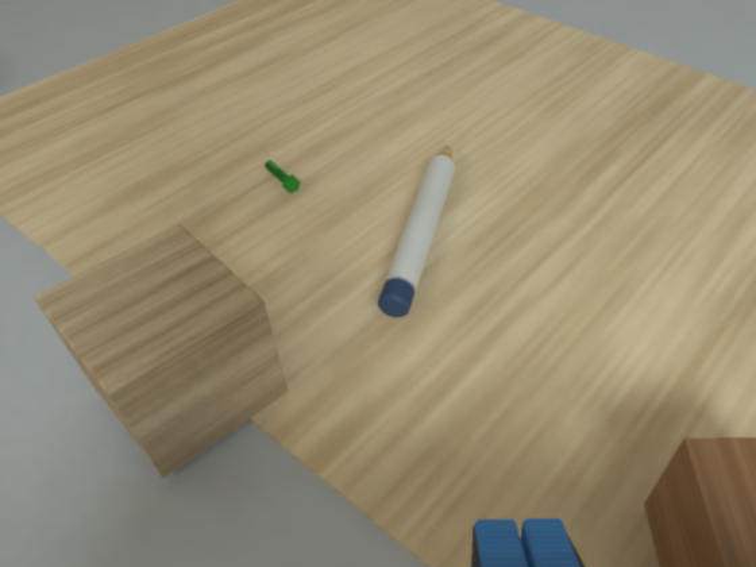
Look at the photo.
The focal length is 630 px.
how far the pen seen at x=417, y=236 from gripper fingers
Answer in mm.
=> 126
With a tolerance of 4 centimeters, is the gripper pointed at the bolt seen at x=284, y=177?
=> No
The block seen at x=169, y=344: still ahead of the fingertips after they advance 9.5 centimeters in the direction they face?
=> No
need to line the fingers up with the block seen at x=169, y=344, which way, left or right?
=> left
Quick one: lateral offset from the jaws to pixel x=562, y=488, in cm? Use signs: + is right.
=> +2.1
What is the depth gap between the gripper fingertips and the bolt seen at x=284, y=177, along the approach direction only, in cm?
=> 16.0
